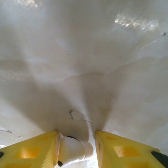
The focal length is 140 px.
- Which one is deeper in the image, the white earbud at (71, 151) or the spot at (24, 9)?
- The white earbud at (71, 151)
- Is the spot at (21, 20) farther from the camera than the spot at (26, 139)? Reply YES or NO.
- NO
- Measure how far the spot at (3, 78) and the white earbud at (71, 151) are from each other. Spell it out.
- Two inches
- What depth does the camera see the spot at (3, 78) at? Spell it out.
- Three inches
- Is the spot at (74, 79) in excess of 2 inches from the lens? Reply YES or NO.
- YES
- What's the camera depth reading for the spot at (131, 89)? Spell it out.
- Three inches
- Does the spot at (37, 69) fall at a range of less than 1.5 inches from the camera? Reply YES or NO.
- NO
